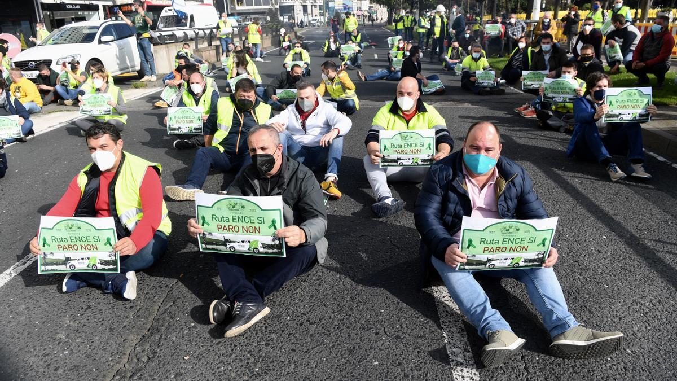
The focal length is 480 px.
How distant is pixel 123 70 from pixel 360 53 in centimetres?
1009

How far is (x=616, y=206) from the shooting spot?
526 centimetres

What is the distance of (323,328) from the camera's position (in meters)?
3.34

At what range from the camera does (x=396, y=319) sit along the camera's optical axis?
11.1 feet

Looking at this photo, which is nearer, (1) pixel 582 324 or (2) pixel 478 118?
(1) pixel 582 324

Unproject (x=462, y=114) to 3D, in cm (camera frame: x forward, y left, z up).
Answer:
(1020, -262, 160)

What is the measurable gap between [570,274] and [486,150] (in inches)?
56.1

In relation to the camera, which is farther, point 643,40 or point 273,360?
point 643,40

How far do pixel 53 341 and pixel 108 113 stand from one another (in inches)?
252

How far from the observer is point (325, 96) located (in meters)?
12.9

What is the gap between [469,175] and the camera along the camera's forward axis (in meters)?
3.48

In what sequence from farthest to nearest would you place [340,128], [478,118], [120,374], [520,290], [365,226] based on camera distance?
1. [478,118]
2. [340,128]
3. [365,226]
4. [520,290]
5. [120,374]

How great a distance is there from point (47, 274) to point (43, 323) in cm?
81

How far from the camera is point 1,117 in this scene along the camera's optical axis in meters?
7.63

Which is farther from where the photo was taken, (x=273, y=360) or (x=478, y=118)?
(x=478, y=118)

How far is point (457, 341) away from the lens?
10.3 ft

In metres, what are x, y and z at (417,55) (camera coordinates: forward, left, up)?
(12.16, -2.00, 3.40)

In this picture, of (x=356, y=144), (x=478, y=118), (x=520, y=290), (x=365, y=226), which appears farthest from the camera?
(x=478, y=118)

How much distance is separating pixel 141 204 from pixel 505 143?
5.97m

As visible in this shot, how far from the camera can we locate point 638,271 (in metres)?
3.95

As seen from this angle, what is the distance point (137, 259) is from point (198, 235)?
2.65ft

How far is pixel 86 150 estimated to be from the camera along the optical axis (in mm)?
8336

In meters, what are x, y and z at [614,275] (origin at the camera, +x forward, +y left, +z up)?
(3.88, -2.22, -0.69)
